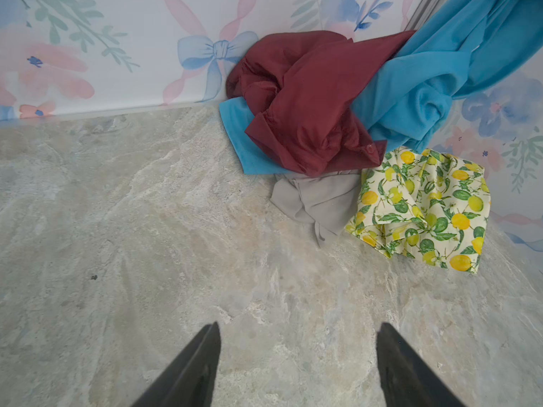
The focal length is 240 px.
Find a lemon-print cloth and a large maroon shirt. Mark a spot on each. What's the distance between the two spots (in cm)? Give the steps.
Lemon-print cloth: pixel (423, 198), depth: about 37.7 cm
Large maroon shirt: pixel (300, 76), depth: about 36.2 cm
Offset in the image plane: about 26.0 cm
Depth offset = 37.7 - 36.2 = 1.5 cm
Total distance = sqrt(offset in the image plane^2 + depth offset^2) = sqrt(26.0^2 + 1.5^2) = 26.0 cm
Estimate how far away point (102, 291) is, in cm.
24.8
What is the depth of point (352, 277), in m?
0.351
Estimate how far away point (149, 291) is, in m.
0.261
